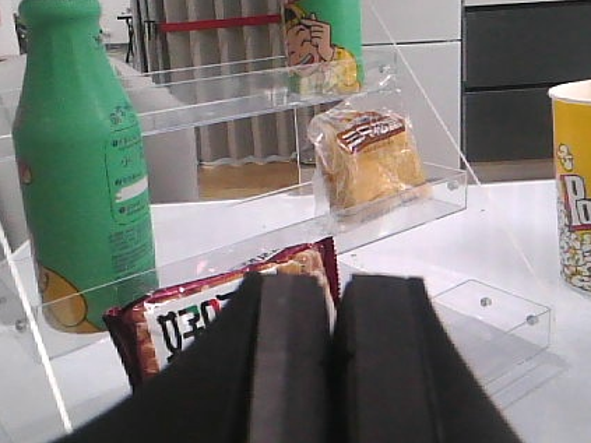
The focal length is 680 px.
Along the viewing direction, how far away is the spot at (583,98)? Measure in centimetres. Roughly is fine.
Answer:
60
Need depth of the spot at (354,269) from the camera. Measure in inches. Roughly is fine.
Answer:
28
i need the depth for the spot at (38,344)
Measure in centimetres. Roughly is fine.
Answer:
35
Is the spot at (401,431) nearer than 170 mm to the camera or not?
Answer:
yep
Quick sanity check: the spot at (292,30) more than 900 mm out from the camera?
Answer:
nope
